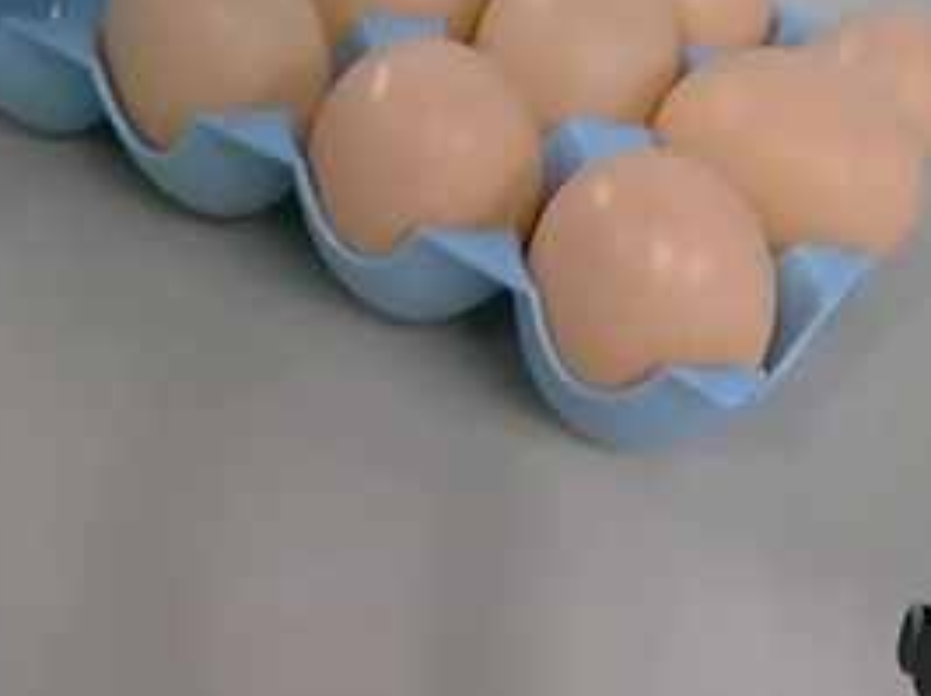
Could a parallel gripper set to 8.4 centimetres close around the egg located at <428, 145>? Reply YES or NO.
YES.
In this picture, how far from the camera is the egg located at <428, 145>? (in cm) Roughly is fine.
24 centimetres.
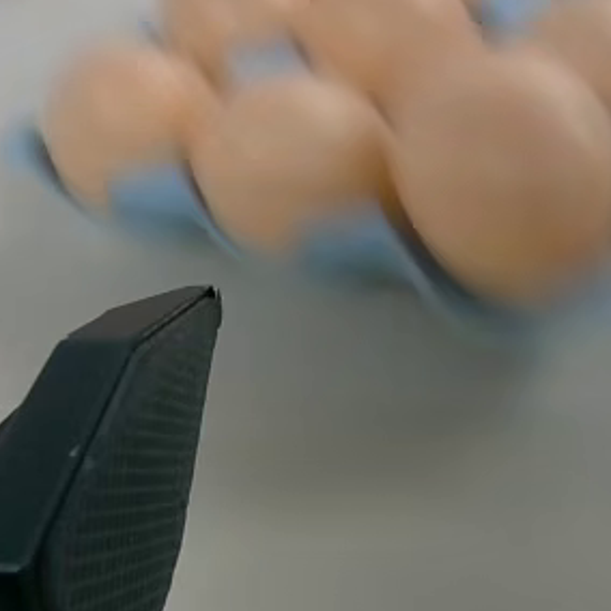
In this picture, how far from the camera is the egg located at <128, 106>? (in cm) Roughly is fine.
18 centimetres.
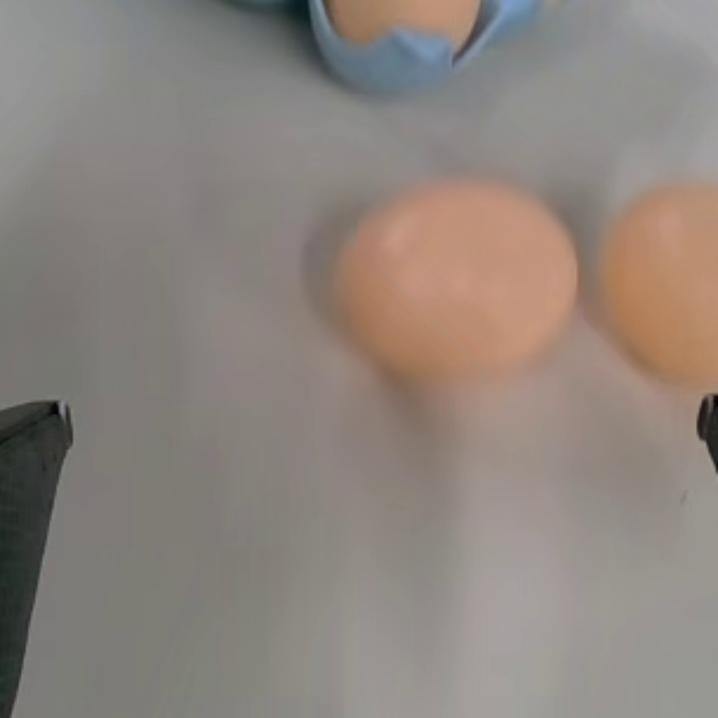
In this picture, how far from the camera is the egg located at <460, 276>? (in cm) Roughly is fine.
20 centimetres.
